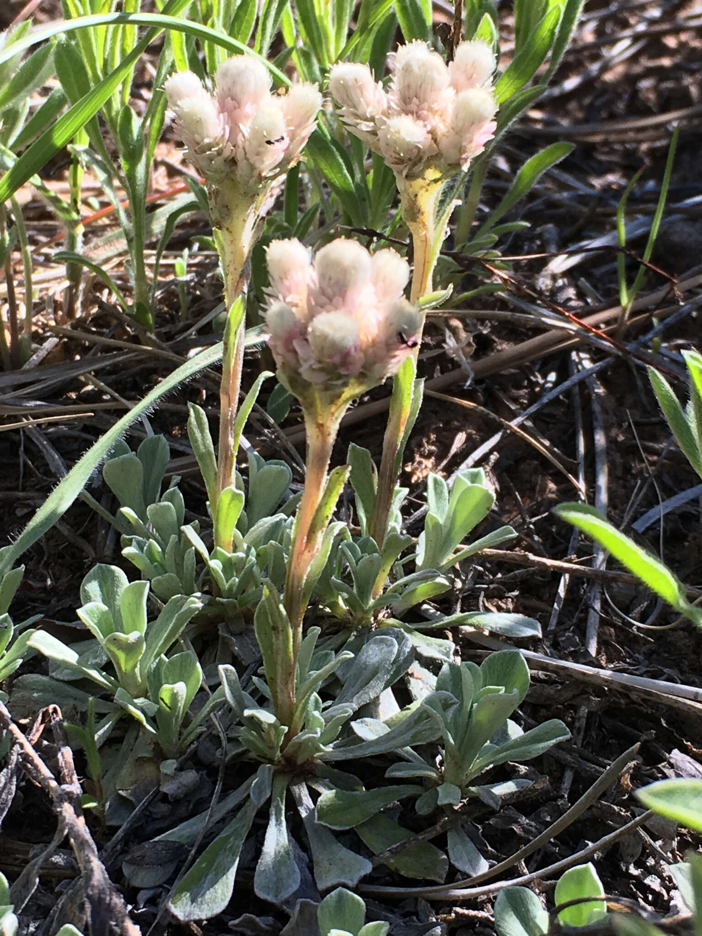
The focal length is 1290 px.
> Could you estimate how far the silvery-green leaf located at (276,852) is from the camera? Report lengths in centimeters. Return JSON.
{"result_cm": 14.1}
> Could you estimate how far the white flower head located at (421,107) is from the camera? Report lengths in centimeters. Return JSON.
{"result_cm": 14.1}
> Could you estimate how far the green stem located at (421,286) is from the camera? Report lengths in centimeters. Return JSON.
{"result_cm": 15.4}
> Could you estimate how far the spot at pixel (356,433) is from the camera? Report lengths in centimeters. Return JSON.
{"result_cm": 20.2}
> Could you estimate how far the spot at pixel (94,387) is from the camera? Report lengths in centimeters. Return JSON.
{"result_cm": 20.3}
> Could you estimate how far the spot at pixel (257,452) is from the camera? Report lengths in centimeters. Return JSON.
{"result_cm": 19.6}
